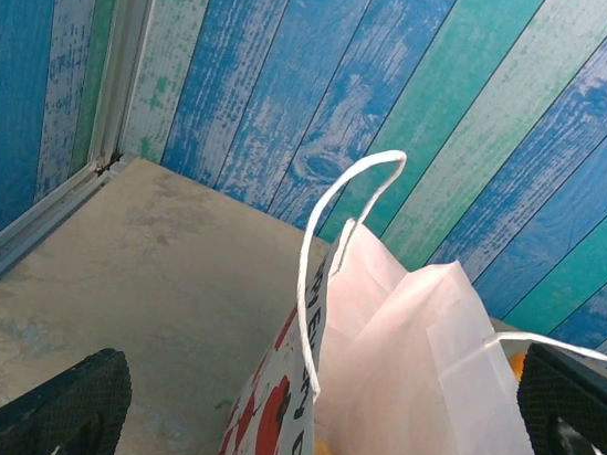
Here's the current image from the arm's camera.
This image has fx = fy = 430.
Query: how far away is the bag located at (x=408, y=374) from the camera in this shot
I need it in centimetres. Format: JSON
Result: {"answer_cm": 32.2}
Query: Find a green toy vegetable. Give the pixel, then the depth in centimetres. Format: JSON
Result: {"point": null, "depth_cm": null}
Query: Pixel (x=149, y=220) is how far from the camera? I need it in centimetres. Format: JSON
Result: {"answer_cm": 59.4}
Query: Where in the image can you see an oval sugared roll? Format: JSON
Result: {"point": null}
